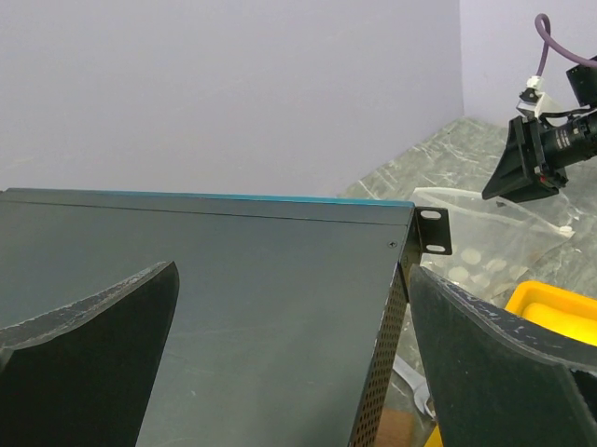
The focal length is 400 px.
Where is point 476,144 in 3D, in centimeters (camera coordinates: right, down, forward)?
(38.2, -16.9, 85.3)

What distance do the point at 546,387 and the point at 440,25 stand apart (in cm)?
91.5

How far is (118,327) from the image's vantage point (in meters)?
0.104

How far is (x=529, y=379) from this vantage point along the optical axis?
6.7 cm

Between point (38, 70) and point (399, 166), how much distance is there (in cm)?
65.6

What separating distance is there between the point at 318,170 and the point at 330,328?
62.8 cm

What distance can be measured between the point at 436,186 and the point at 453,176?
45mm

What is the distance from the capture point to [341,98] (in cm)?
76.7

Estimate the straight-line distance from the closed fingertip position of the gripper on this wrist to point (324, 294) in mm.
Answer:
69

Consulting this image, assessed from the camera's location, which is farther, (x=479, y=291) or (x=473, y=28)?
(x=473, y=28)

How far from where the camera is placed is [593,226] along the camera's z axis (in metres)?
0.594

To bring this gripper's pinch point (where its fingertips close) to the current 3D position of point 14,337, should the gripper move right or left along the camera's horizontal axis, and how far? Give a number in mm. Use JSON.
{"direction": "left", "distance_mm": 55}

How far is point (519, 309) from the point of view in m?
0.465

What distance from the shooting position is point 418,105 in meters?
0.880

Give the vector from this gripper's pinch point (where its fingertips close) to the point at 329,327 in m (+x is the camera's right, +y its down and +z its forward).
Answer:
(0.018, 0.033, 0.050)

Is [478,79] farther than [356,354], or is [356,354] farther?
[478,79]

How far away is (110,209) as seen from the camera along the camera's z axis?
1.114ft

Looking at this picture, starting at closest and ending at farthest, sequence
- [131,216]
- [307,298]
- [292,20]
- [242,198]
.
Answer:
[307,298] < [242,198] < [131,216] < [292,20]

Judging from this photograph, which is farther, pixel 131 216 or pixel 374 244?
pixel 131 216

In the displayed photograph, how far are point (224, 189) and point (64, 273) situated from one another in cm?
42.7

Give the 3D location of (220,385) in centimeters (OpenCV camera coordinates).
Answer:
(-3.8, 7.9, 19.7)

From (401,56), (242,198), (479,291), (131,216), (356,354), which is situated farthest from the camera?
(401,56)

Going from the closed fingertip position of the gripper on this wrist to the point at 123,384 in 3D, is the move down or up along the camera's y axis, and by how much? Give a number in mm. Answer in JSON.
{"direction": "down", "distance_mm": 24}

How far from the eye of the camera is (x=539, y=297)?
1.547 ft

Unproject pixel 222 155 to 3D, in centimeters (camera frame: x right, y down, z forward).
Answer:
(-12.8, -11.4, 68.5)

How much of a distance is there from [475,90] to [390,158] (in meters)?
0.254

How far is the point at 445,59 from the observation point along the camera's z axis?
869 millimetres
